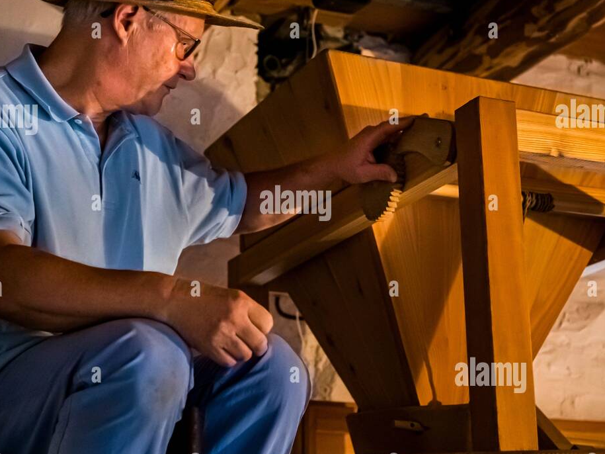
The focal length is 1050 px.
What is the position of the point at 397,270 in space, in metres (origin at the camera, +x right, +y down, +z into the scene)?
(0.19, 0.09, 2.15)

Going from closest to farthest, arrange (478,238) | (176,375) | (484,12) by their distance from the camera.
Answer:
(176,375)
(478,238)
(484,12)

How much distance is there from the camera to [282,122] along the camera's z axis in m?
2.33

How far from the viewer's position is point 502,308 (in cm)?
164

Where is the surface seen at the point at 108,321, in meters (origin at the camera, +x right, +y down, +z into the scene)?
(-0.26, 0.13, 1.40)

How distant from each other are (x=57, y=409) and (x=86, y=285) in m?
0.17

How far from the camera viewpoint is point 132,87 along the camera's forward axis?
73.8 inches

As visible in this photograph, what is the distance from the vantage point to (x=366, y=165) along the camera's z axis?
189cm

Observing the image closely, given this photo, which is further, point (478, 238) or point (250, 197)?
point (250, 197)

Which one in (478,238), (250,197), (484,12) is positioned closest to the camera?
(478,238)

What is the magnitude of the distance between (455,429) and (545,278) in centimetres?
61

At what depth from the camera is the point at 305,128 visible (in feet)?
7.39

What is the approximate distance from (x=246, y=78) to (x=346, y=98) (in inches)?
35.3

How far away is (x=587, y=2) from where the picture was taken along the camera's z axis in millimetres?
2624

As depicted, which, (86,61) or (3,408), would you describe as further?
(86,61)

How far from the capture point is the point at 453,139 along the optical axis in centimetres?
178

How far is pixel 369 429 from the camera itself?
2254 mm

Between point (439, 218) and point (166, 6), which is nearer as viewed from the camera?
point (166, 6)

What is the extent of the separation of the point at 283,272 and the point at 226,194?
0.52 meters

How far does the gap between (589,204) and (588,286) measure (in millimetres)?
883

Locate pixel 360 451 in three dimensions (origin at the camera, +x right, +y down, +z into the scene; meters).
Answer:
(0.13, 0.50, 2.33)

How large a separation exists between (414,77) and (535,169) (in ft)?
1.37

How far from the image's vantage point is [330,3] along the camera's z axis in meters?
2.89
